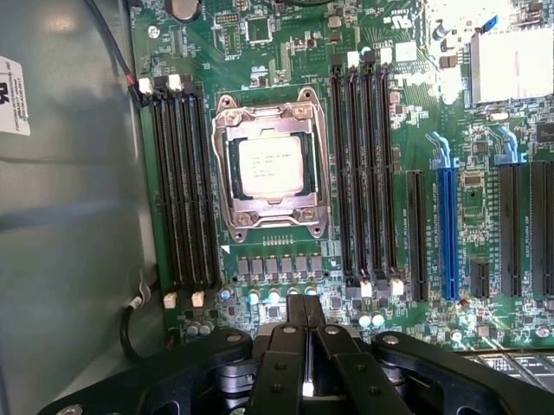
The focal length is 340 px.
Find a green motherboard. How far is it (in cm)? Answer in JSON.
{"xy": [432, 112], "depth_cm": 22.6}
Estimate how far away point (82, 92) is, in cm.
18.3
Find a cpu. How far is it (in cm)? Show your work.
Pixel: (270, 165)
Edges: (269, 137), (273, 200)
Apparent span = sqrt((273 - 269)**2 + (200 - 137)**2) = 63 px
Actual span ~ 4.3 cm
Depth = focal length * actual span / apparent span = 340 * 4.3 / 63 = 23.2 cm
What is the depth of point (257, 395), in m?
0.073
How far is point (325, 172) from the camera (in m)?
0.232
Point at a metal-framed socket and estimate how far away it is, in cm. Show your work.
Pixel: (226, 187)
Edges: (218, 171), (327, 161)
Apparent span = sqrt((327 - 218)**2 + (171 - 161)**2) = 109 px
Actual span ~ 7.5 cm
Depth = focal length * actual span / apparent span = 340 * 7.5 / 109 = 23.4 cm
